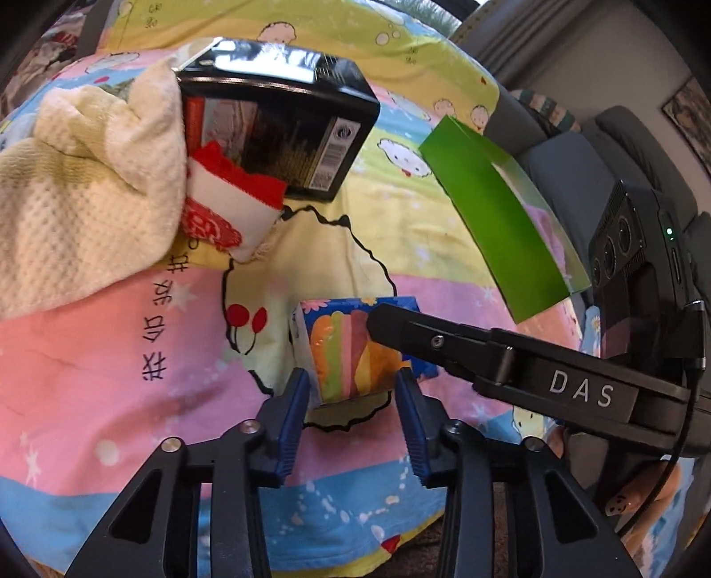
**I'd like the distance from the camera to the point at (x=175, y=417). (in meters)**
0.097 meters

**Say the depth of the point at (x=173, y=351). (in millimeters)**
111 millimeters

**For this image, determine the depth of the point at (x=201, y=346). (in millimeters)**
119 millimeters

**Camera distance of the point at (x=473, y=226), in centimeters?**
28.3 centimeters

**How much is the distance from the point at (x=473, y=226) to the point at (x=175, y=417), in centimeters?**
31.8 centimeters

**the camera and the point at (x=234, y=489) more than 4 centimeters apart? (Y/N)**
Y

